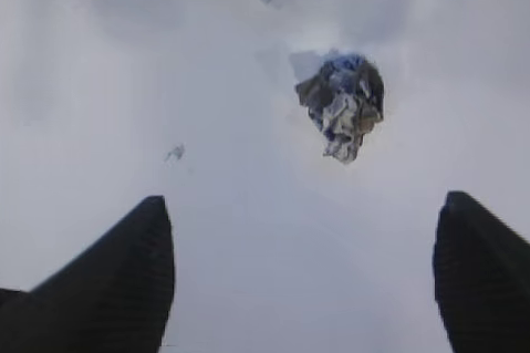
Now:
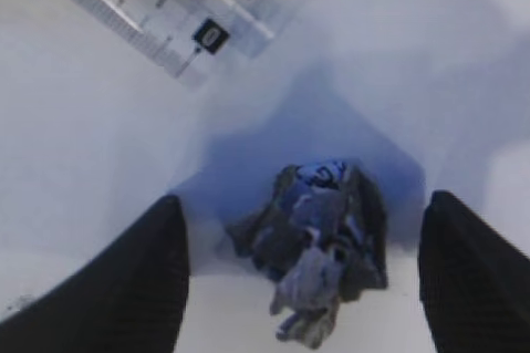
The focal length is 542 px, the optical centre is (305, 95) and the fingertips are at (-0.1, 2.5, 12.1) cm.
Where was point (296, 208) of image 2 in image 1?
[332, 78]
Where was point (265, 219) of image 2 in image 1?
[315, 82]
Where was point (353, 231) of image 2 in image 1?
[364, 90]
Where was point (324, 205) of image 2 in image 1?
[348, 79]
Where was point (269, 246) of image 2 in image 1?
[317, 96]
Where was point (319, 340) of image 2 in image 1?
[347, 156]
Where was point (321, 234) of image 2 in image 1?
[345, 90]
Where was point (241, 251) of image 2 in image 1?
[303, 100]
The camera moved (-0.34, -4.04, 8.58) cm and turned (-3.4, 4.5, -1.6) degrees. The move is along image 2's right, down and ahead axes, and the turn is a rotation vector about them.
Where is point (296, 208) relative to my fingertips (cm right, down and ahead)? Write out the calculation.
Match in image 1: (332, 78)
Lens distortion: small
With the camera's turn undone = (332, 78) rotated by (3.4, -4.5, 1.6) degrees = (290, 46)
Disparity in y = 46 - 208 = -162 px
Pixels from centre = 46 - 95 = -49 px
Depth = (focal length · move down - pixels from centre · move ahead) / disparity = (542 · (-4.04) - (-49) · 8.58) / (-162) = (-2189.68 - (-420.42)) / (-162) = -1769.26 / (-162) = 10.9 cm
Right of the camera = (x - centre x) · depth / focal length = (296 - 305) · 10.9 / 542 = -0.2 cm
Down from the camera = (y - centre y) · depth / focal length = (208 - 95) · 10.9 / 542 = 2.3 cm
Offset = (right, down, depth) - fingertips = (-0.2, 2.3, 10.9) - (-0.1, 2.5, 12.1) = (-0.1, -0.2, -1.2) cm
Between the fingers? yes
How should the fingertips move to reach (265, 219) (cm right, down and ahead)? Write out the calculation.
Match in image 1: (315, 82)
Lens distortion: small
With the camera's turn undone = (315, 82) rotated by (3.4, -4.5, 1.6) degrees = (273, 49)
Disparity in y = 49 - 219 = -170 px
Pixels from centre = 49 - 95 = -46 px
Depth = (focal length · move down - pixels from centre · move ahead) / disparity = (542 · (-4.04) - (-46) · 8.58) / (-170) = (-2189.68 - (-394.68)) / (-170) = -1795 / (-170) = 10.6 cm
Right of the camera = (x - centre x) · depth / focal length = (265 - 305) · 10.6 / 542 = -0.8 cm
Down from the camera = (y - centre y) · depth / focal length = (219 - 95) · 10.6 / 542 = 2.4 cm
Offset = (right, down, depth) - fingertips = (-0.8, 2.4, 10.6) - (-0.1, 2.5, 12.1) = (-0.7, -0.1, -1.5) cm
Between the fingers? yes
